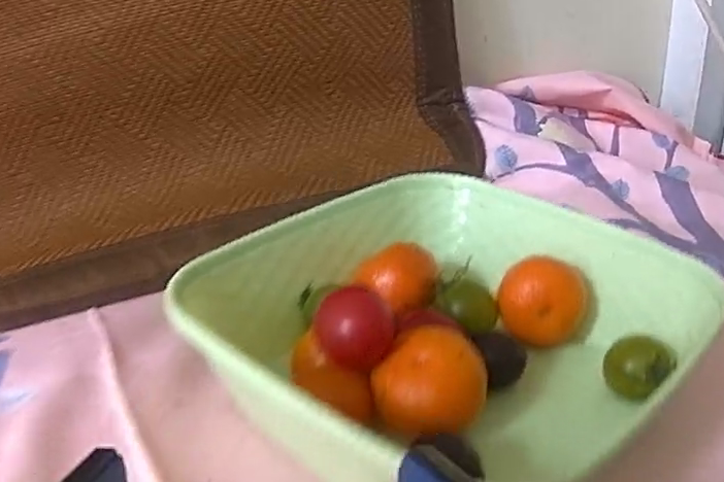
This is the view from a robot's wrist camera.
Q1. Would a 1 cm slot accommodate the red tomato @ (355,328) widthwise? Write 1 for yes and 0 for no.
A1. 0

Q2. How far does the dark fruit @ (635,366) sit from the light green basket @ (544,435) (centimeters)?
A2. 4.3

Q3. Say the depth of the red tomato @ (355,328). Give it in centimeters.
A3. 25.9

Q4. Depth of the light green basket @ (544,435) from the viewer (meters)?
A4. 0.270

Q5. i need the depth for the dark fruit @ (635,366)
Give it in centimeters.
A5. 26.4

